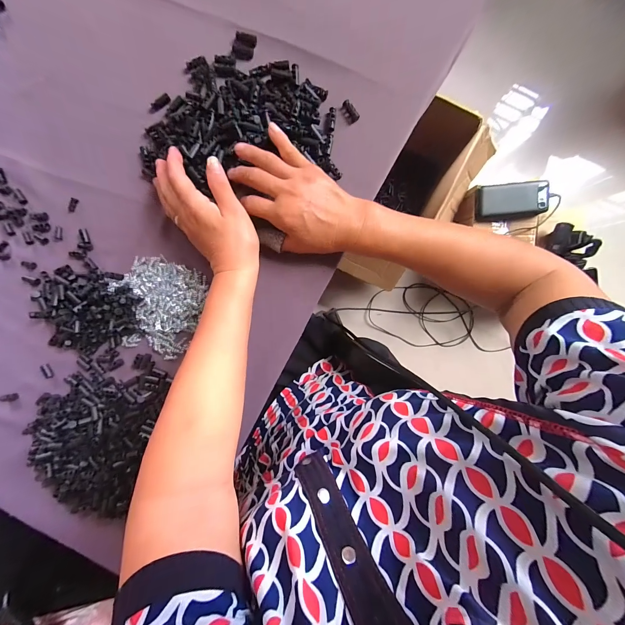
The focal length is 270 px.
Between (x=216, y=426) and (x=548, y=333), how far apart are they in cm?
29.4

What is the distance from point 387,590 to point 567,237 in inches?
32.00

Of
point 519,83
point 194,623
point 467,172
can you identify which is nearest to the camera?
point 194,623

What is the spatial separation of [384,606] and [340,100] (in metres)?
0.466

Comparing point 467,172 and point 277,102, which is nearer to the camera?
point 277,102

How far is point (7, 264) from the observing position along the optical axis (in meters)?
0.357

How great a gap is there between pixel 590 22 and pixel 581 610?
2.003 m

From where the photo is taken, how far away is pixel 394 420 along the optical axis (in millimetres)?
242

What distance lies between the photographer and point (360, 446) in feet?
0.781

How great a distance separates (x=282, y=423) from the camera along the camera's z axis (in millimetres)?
397

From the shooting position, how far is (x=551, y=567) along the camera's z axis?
0.142 metres

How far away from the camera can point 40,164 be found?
0.344m

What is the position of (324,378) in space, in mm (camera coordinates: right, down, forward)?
(19, 105, 422)

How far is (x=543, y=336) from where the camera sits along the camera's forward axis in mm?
217

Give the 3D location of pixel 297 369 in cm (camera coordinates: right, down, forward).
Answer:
(-2.6, 9.7, 44.7)

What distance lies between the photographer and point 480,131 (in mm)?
602

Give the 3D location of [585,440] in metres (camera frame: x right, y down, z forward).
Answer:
(0.158, 0.074, 0.154)

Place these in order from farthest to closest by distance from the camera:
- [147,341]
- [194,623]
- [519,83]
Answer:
[519,83] > [147,341] > [194,623]

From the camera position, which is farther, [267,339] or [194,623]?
[267,339]

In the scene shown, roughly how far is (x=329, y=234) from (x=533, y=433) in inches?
9.34

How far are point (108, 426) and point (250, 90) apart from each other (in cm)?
46.0

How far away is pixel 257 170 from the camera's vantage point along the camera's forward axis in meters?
0.280

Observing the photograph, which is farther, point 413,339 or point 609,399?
point 413,339
